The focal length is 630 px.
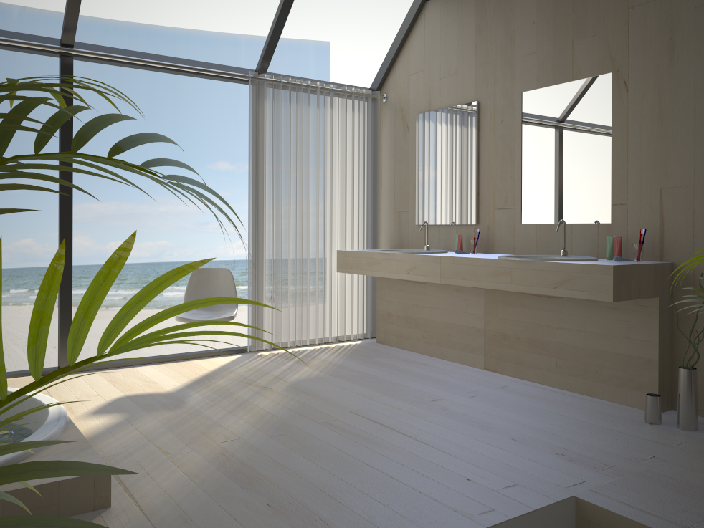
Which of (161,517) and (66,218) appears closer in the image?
(161,517)

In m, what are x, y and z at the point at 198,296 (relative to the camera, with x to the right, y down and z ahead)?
(-1.04, 0.22, 4.30)

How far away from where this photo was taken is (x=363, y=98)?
518 centimetres

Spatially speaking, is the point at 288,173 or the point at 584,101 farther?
the point at 288,173

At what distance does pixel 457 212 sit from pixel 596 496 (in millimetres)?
2613

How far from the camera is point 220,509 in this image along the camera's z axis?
2167 millimetres

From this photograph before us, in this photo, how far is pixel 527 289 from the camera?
348 centimetres

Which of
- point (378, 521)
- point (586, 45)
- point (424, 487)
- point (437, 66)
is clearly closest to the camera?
point (378, 521)

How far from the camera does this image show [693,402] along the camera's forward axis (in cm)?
303

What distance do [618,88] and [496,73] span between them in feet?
3.13

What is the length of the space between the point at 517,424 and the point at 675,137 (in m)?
1.70

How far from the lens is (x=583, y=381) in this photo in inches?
145

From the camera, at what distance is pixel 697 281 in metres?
3.25

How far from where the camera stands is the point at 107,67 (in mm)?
13680

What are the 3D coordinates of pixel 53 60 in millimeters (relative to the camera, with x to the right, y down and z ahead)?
(-6324, -4309, 13173)

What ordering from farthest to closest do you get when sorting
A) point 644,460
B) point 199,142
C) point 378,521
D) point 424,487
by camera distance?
point 199,142
point 644,460
point 424,487
point 378,521

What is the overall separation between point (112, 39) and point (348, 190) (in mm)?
10909

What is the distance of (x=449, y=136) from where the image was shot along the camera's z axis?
4.66 metres

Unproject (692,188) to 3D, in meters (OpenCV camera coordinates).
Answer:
(1.74, -0.39, 3.25)

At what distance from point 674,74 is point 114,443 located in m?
3.29

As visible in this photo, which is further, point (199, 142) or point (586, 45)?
point (199, 142)

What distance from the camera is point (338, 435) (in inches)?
115

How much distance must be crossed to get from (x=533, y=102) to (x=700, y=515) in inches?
105
